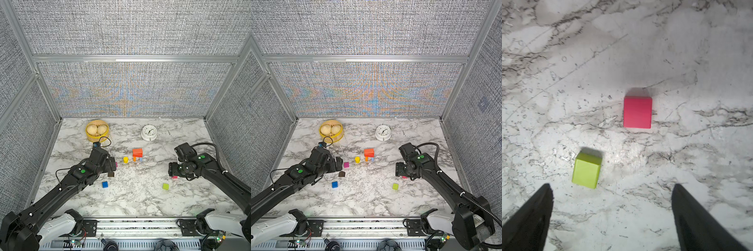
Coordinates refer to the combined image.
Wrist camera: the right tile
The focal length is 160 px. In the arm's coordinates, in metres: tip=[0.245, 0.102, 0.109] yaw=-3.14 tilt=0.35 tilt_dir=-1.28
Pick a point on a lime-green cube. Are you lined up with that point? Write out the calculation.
Lime-green cube: at (586, 170)
Spot straight below the gripper: (620, 137)
Offset right in the image ≈ -0.037 m
Offset up in the image ≈ -0.033 m
Image right, in the arm's axes = (cos(yaw), sin(yaw)) = (cos(-3.14), sin(-3.14)) = (-1.000, -0.002)
Image up, in the arm's axes = (-sin(yaw), cos(yaw)) = (0.002, -1.000)
Move = offset right · image right + offset up · image up = -0.037 · (-1.000, -0.002) + (-0.033) · (0.002, -1.000) = (0.037, 0.033) m
New position = tip + move = (0.245, 0.102) + (0.037, 0.033) = (0.282, 0.135) m
Distance to move = √(0.037² + 0.033²) = 0.050 m
Lined up (within 0.02 m)? 0.050 ≥ 0.02, so no
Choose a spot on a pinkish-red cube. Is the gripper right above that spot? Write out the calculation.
Pinkish-red cube: at (637, 112)
Spot straight below the gripper: (620, 137)
Offset right in the image ≈ 0.019 m
Offset up in the image ≈ 0.032 m
Image right, in the arm's axes = (cos(yaw), sin(yaw)) = (cos(-3.14), sin(-3.14)) = (-1.000, -0.002)
Image up, in the arm's axes = (-sin(yaw), cos(yaw)) = (0.002, -1.000)
Move = offset right · image right + offset up · image up = 0.019 · (-1.000, -0.002) + 0.032 · (0.002, -1.000) = (-0.019, -0.032) m
New position = tip + move = (0.245, 0.102) + (-0.019, -0.032) = (0.226, 0.070) m
Distance to move = √((-0.019)² + (-0.032)²) = 0.037 m
Lined up (within 0.02 m)? 0.037 ≥ 0.02, so no
